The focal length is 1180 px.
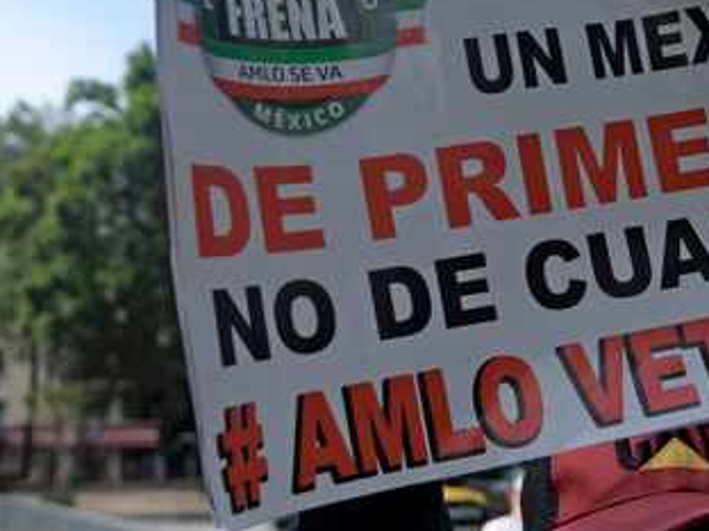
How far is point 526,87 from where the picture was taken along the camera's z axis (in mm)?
1575

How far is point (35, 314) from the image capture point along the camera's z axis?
35.7 meters

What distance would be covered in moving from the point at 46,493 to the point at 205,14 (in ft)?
126

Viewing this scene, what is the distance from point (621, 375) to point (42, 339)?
35.3 metres

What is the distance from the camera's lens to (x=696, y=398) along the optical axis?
4.61 feet

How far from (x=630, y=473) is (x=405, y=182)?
1.48 feet

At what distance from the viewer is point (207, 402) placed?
1.30 metres

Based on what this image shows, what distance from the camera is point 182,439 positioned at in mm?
53115

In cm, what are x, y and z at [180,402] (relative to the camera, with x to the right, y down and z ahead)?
(-683, 544, 4660)

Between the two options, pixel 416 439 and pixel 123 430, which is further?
pixel 123 430

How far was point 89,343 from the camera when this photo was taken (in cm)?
3605

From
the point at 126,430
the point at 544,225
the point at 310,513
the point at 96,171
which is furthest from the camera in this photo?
the point at 126,430

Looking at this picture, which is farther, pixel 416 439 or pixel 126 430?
pixel 126 430

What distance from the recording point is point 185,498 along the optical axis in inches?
1567

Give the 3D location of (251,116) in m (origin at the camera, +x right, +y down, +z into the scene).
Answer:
(-0.12, -0.17, 1.41)

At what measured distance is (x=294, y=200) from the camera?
1413 millimetres

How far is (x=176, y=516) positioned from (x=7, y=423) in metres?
34.9

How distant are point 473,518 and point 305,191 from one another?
21.8ft

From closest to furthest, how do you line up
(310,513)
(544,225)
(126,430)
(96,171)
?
(310,513)
(544,225)
(96,171)
(126,430)

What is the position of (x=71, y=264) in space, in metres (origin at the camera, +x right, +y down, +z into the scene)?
(-8.33, -0.01, 35.27)

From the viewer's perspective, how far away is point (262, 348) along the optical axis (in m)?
1.35

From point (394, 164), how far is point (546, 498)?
45 centimetres

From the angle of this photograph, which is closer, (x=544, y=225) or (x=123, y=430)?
(x=544, y=225)
